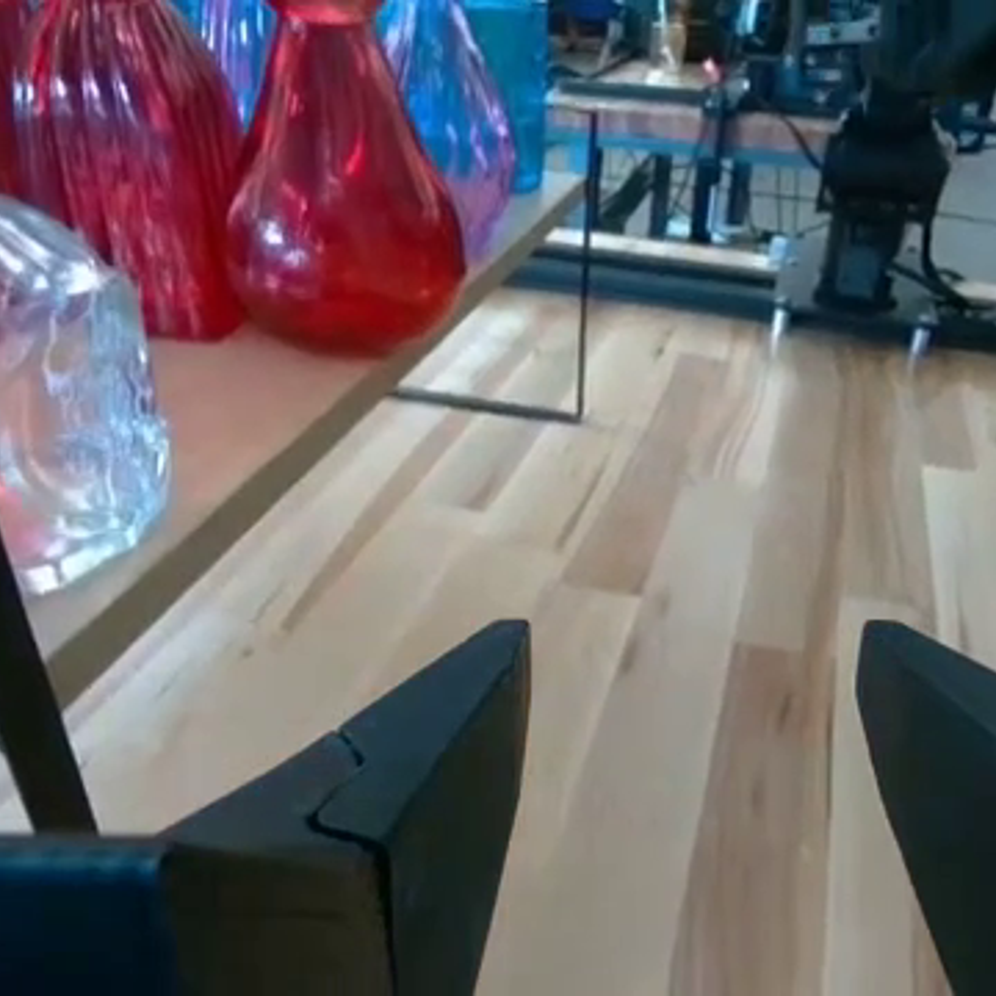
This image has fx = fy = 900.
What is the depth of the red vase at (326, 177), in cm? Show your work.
True span ≈ 5.2 cm
Opposite edges: (242, 177), (438, 177)
Apparent span = 438 - 242 = 196 px
Depth = focal length · true span / apparent span = 900 · 5.2 / 196 = 23.9 cm
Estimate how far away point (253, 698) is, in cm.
33.6
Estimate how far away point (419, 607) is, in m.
0.389
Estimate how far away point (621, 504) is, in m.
0.472
